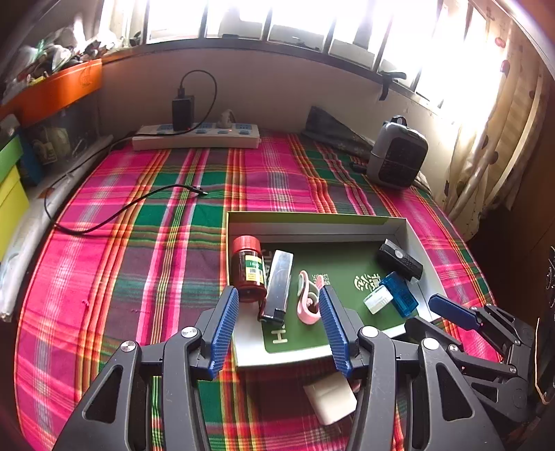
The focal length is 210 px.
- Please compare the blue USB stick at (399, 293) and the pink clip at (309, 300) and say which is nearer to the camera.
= pink clip
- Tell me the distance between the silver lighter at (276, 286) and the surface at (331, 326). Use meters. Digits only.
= 0.104
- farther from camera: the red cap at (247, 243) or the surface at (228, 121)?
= surface at (228, 121)
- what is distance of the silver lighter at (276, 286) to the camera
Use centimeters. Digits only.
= 19.2
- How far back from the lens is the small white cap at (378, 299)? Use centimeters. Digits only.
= 18.5
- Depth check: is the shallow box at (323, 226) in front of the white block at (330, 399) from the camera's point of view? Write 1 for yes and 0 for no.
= 0
